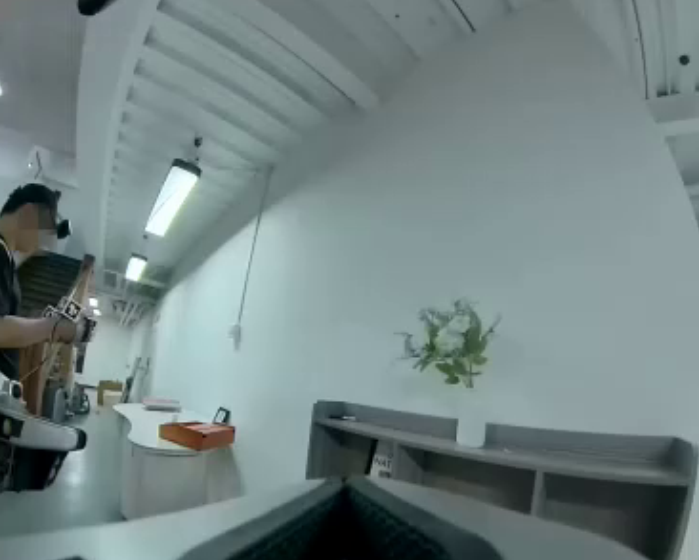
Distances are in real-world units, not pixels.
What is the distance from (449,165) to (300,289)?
31.53 inches

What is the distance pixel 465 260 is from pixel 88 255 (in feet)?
14.622

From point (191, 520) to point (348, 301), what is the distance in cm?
101.8

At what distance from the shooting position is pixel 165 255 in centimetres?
352.4

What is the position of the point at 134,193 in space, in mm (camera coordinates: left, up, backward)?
(2002, 879, -2358)

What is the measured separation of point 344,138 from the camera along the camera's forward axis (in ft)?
4.965

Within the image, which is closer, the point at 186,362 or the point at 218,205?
the point at 186,362

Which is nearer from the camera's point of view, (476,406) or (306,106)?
(476,406)

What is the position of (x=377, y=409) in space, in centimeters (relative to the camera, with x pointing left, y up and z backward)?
(-8.4, -38.3, -79.5)

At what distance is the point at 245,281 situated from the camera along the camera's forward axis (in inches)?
71.05

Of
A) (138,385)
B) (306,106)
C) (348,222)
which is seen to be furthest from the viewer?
(138,385)

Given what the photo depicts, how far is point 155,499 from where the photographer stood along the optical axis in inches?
32.81

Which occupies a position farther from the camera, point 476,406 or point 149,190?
point 149,190

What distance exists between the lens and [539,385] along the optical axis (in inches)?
21.29

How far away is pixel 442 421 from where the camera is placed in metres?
0.650

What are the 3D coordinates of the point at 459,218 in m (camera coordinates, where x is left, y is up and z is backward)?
(-0.329, 0.190, -0.849)

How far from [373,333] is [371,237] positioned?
0.372 m

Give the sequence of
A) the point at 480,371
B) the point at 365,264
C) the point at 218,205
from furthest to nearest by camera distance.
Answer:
the point at 218,205
the point at 365,264
the point at 480,371

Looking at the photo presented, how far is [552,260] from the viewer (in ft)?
2.021

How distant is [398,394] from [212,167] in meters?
2.200

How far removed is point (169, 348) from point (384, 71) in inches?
127.60

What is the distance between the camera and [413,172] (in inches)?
41.51

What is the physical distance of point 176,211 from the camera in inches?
81.35
